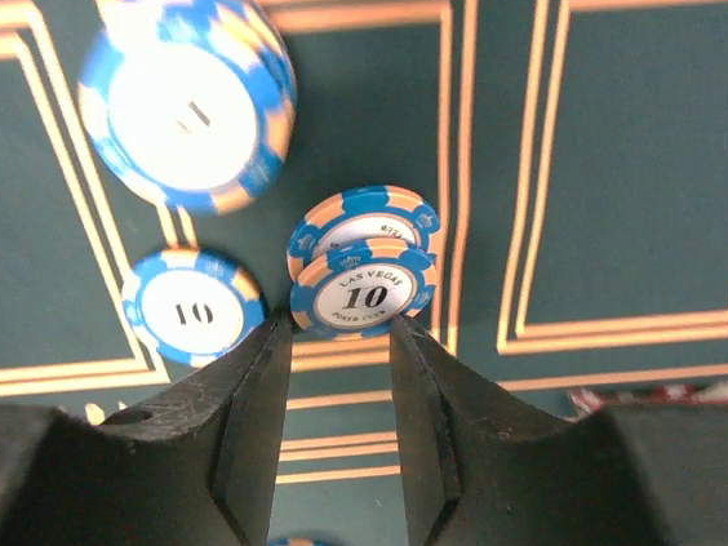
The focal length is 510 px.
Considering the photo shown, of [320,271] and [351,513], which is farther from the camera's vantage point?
[351,513]

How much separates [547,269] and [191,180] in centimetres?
9.9

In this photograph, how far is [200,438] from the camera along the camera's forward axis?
0.058m

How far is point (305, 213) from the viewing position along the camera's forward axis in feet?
0.427

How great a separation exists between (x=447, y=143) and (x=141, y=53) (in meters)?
0.070

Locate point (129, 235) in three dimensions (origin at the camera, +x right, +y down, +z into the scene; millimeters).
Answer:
(-61, -10, 130)

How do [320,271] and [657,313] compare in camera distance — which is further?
[657,313]

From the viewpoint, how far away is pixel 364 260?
125 mm

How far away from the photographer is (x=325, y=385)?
165mm

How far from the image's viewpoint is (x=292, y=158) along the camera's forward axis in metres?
0.122

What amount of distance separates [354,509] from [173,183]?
154mm

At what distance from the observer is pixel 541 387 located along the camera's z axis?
172mm

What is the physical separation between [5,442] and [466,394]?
0.068 meters

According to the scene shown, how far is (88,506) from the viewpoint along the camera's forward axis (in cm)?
3.8

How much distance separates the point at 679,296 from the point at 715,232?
2.2 cm

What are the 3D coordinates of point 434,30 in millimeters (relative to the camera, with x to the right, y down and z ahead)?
(15, -52, 108)

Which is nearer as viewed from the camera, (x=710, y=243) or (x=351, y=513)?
(x=710, y=243)

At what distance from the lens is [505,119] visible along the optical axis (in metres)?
0.120

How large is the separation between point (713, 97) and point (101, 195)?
0.150 meters

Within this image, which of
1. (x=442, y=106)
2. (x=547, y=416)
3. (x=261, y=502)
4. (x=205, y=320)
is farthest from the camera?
(x=205, y=320)

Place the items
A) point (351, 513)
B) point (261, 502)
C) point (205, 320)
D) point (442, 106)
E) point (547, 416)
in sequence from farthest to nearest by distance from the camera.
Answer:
point (351, 513) → point (205, 320) → point (442, 106) → point (261, 502) → point (547, 416)

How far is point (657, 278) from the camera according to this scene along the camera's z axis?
0.150 meters

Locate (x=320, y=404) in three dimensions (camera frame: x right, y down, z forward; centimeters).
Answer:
(-1.4, 4.4, 16.9)
